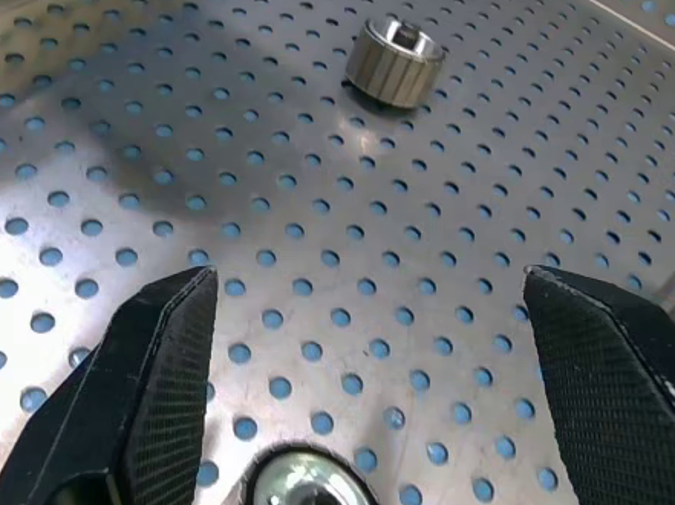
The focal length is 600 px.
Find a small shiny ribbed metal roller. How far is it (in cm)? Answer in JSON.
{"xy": [394, 61], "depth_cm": 22.3}
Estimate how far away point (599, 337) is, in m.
0.079
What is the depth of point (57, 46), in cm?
22.1
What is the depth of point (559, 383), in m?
0.091
